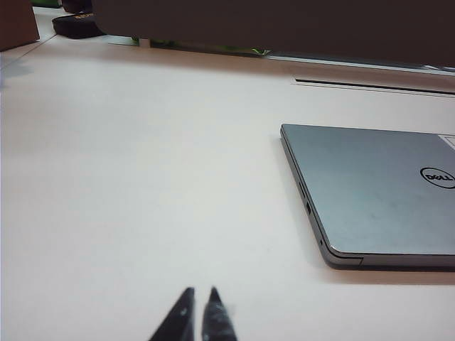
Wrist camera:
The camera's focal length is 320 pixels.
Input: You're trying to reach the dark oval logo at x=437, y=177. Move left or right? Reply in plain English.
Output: For the dark oval logo at x=437, y=177, it's right.
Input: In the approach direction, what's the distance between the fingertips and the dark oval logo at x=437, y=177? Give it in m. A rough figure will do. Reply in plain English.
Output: 0.26 m from the fingertips.
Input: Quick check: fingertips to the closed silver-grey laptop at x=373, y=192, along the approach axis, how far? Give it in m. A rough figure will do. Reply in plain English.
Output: About 0.22 m along the axis.
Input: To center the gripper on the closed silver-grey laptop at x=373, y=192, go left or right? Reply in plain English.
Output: Confirmed: right.
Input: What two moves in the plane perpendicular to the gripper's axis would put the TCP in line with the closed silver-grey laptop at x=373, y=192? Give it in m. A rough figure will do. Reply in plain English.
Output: It's 0.15 m to the right and 0.10 m down.
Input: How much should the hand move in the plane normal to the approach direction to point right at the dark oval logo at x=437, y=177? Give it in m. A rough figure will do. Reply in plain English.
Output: To line the gripper up with the dark oval logo at x=437, y=177 in its own frame, it should move 0.24 m to the right and 0.11 m down.
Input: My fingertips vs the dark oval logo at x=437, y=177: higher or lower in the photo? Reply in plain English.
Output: In the photo, the fingertips appear lower than the dark oval logo at x=437, y=177.
